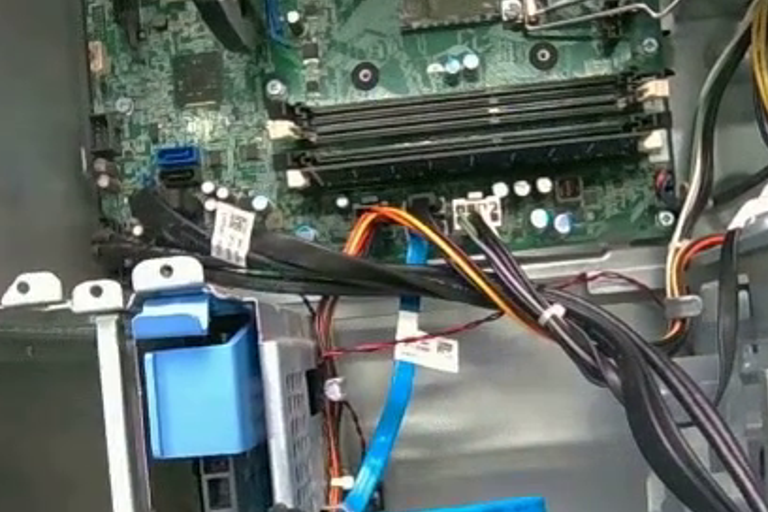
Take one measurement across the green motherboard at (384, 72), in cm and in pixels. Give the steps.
True size ~ 23.9 cm
Opposite edges: (91, 72), (661, 72)
Apparent size = 661 - 91 = 570 px
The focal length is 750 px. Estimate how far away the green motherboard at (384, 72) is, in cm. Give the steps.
Depth = focal length * true size / apparent size = 750 * 23.9 / 570 = 31.4 cm
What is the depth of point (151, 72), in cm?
32.0
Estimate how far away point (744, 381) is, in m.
0.251
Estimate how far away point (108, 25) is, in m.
0.321
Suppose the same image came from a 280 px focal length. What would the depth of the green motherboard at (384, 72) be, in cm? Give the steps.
Depth = focal length * true size / apparent size = 280 * 23.9 / 570 = 11.7 cm
